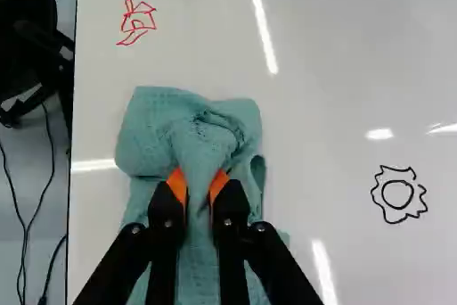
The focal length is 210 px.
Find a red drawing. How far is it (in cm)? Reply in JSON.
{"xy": [138, 22], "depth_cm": 27.3}
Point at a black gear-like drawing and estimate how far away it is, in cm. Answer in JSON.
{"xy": [397, 194], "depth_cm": 21.7}
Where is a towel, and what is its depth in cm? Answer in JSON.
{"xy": [191, 135], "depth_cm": 18.4}
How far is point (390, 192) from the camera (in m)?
0.22
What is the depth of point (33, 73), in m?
0.62
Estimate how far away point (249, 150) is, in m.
0.20
